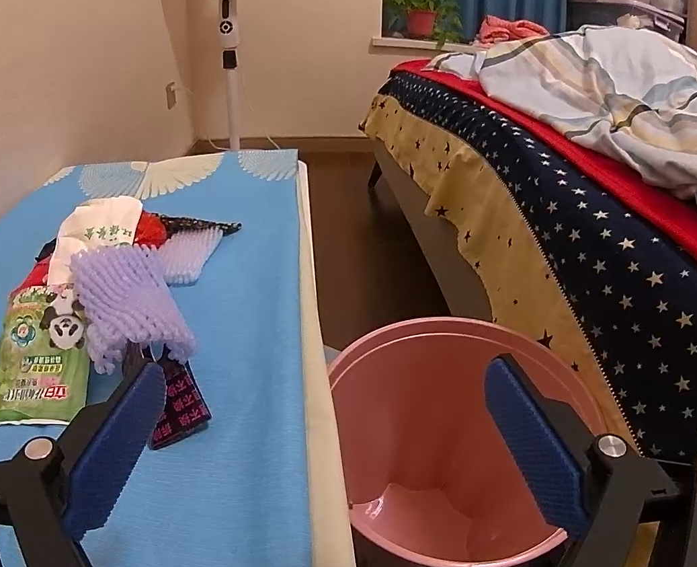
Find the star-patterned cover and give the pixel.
[627, 247]
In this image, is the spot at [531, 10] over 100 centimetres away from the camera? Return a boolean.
true
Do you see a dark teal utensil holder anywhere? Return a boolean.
false
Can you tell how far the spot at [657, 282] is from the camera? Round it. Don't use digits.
twenty-three centimetres
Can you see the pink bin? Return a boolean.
true
